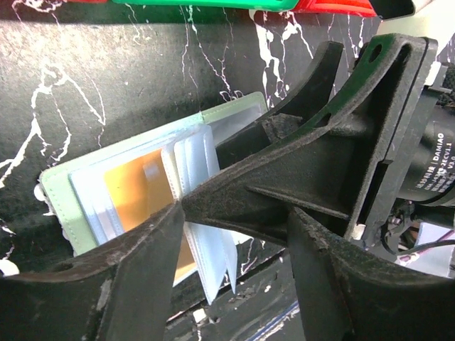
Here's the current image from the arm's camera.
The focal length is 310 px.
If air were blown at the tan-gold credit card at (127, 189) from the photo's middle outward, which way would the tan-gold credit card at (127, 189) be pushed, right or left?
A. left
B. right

A. left

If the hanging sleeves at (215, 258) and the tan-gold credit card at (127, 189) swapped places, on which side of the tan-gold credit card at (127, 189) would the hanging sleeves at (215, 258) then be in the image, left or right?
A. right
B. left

B. left

